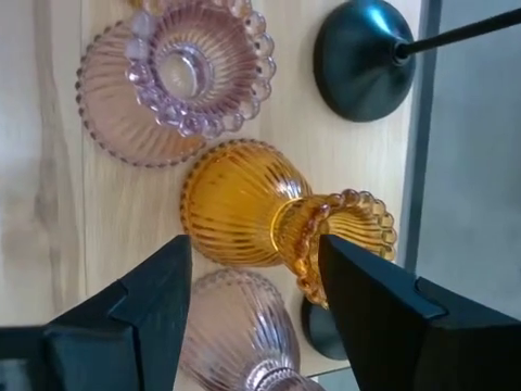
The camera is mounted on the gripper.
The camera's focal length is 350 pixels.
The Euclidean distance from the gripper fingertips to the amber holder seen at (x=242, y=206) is 0.05 meters.
